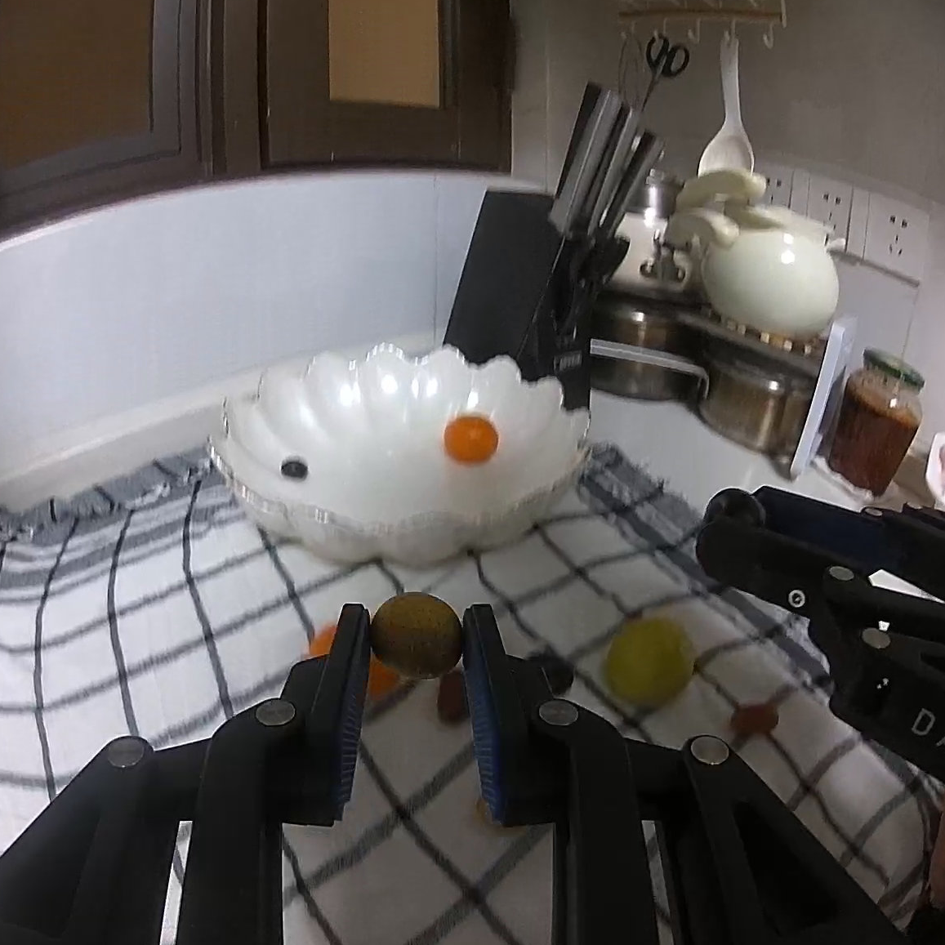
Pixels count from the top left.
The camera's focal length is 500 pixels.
1. Which statement about distance from the camera is false: the small orange fruit at (x=471, y=439) is nearer or the yellow-green fruit at (x=651, y=659) is nearer?
the small orange fruit is nearer
2. Would the claim 'the small red fruit at (x=753, y=718) sits to the left of the small orange fruit at (x=471, y=439) from the camera's view' be a mistake?
yes
3. After a quarter turn to the right, which edge would the checked cloth at (x=95, y=630) be closer to, the top or bottom?
top
4. Using the usual image convention with the origin at the top-left corner, which has a smaller row index: the small orange fruit at (x=471, y=439) or the black knife block at (x=528, y=296)?
the black knife block
5. To crop the cream teapot at (x=769, y=283) out of the photo while keeping the yellow-green fruit at (x=651, y=659), which edge should you trim from: bottom or top?
top
6. If the photo were cut vertically halfway between the tiny dark fruit at (x=296, y=471) and the small orange fruit at (x=471, y=439), would the small orange fruit at (x=471, y=439) be on the right or left piece?
right
